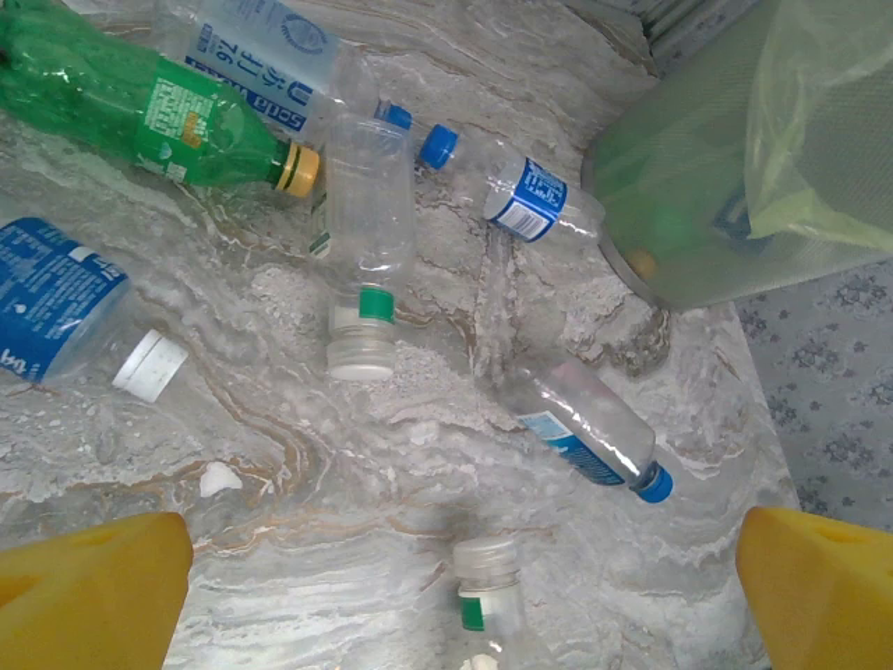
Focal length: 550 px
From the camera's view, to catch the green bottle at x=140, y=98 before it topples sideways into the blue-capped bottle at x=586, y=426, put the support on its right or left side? right
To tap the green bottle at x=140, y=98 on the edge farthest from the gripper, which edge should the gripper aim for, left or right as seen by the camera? left
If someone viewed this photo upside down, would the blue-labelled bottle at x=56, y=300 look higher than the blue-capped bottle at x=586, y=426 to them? no
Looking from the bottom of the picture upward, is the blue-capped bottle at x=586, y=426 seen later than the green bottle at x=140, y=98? no
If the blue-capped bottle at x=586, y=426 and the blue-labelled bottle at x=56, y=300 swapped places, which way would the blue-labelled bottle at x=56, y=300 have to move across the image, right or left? right
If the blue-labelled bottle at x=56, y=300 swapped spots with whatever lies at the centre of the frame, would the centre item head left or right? left
